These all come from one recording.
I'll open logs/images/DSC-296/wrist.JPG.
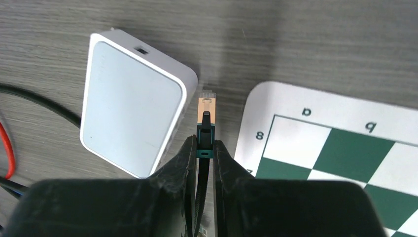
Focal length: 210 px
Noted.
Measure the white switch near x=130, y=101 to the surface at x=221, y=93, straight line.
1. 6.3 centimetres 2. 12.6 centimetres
1
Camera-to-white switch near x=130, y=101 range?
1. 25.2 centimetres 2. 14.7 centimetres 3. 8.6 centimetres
2
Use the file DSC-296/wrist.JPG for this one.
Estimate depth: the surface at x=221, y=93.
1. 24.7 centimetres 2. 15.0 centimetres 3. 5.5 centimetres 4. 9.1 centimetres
2
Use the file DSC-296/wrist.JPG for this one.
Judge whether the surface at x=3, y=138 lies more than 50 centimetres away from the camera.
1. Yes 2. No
2
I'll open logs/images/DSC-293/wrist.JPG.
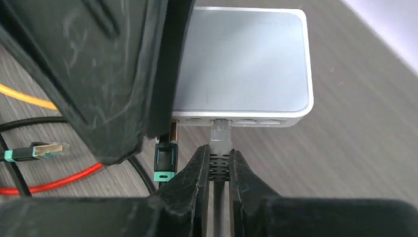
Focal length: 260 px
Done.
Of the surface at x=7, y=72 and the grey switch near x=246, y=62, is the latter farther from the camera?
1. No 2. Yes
1
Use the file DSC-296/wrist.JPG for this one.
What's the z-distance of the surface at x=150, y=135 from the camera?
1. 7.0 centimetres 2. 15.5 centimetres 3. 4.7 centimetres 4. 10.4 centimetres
2
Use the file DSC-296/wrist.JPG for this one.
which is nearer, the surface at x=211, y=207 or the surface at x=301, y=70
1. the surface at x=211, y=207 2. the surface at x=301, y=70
2
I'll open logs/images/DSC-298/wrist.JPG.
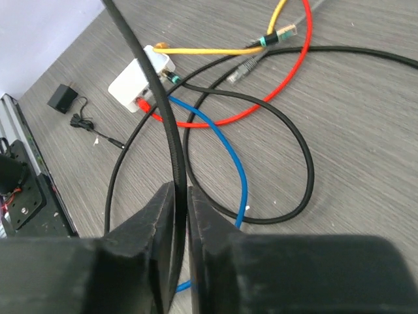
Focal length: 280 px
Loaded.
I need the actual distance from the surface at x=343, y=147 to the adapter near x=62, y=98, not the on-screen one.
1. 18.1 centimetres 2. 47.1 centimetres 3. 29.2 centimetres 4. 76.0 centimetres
2
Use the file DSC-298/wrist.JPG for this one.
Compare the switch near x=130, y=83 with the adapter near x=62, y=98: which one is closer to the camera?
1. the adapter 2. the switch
2
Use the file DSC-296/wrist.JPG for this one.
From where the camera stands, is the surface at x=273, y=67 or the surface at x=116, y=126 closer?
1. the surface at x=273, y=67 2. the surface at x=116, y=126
1
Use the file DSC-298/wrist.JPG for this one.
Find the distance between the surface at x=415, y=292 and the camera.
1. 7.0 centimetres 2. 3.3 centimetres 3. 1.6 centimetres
2
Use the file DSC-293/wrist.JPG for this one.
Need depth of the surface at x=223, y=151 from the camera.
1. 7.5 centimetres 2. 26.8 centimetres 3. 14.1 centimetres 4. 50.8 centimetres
3
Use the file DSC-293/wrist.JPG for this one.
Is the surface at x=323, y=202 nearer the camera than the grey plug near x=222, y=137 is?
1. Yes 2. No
1
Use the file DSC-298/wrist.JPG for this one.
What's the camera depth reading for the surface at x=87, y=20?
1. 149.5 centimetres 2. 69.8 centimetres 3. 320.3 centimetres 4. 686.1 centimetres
2
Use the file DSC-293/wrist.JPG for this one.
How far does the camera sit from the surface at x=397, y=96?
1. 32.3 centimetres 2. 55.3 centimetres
1
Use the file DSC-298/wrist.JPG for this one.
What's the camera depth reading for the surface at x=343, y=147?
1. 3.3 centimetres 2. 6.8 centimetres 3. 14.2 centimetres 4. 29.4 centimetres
4
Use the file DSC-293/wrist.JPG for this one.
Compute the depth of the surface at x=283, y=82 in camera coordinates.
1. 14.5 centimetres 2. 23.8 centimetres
1
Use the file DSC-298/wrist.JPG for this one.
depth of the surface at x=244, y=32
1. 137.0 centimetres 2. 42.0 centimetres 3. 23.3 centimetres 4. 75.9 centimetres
2
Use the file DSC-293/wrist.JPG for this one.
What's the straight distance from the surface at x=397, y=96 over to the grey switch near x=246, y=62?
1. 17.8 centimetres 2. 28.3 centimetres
2
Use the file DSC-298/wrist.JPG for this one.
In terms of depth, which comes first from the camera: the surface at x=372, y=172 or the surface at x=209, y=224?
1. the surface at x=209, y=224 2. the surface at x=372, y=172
1
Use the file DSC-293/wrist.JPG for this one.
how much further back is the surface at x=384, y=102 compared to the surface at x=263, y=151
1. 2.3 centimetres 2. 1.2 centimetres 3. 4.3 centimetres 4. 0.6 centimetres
3
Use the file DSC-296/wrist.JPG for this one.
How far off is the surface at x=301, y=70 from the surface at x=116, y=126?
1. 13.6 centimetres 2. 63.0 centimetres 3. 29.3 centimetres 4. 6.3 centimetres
1
